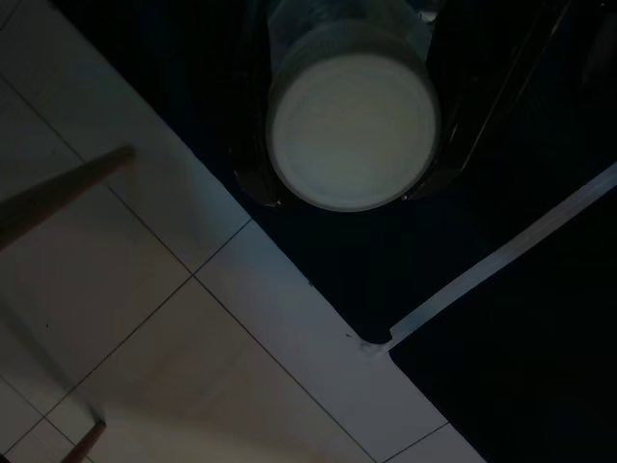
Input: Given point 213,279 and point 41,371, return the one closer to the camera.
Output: point 213,279
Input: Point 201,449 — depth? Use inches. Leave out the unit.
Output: 38
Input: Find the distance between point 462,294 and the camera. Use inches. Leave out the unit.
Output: 30
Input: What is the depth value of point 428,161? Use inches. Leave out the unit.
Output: 3
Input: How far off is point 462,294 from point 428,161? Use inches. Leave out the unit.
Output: 29
